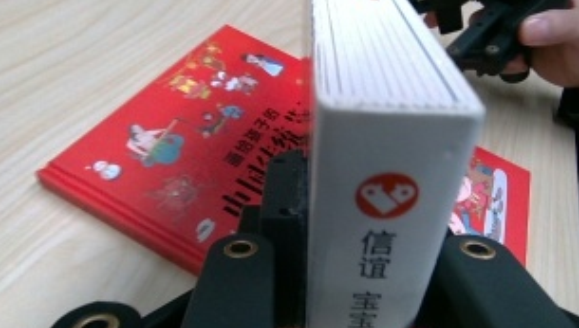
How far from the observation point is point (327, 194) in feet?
0.172

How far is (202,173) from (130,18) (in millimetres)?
164

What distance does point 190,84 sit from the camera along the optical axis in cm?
26.2

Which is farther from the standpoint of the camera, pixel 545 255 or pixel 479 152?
pixel 479 152

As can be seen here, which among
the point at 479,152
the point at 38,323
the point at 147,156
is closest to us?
the point at 38,323

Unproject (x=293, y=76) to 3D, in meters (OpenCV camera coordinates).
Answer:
(0.003, -0.062, 0.289)

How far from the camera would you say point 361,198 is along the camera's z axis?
5.2 centimetres

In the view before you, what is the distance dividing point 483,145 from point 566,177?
67mm

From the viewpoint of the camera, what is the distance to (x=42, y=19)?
28.7 centimetres

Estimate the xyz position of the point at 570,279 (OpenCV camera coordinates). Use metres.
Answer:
(0.169, 0.070, 0.243)

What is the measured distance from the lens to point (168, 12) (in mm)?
324

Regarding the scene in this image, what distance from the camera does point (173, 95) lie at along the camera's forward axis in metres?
0.252

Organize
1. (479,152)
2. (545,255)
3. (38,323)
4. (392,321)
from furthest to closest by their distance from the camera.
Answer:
(479,152)
(545,255)
(38,323)
(392,321)

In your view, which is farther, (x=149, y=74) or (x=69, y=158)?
(x=149, y=74)

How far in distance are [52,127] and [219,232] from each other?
4.56 inches

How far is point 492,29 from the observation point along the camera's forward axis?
0.257 metres

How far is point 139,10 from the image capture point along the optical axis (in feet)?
1.044

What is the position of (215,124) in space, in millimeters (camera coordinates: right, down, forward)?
(-44, -24, 245)

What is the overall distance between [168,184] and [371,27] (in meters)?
0.169

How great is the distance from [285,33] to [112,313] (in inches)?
12.32

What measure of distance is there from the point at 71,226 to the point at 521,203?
0.850 feet

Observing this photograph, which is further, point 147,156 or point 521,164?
point 521,164

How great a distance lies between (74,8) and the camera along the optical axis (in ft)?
0.991
